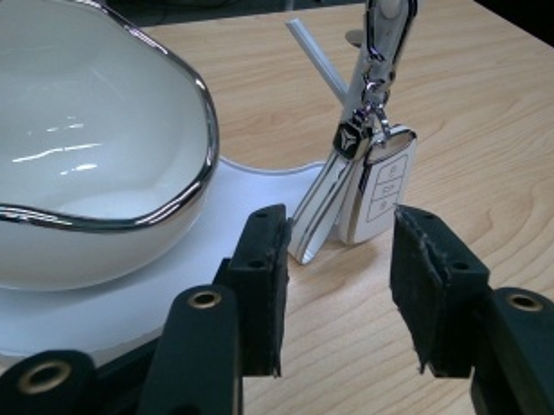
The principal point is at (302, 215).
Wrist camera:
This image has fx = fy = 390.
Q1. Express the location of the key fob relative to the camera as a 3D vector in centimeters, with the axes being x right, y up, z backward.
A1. (3.9, 1.2, -21.1)

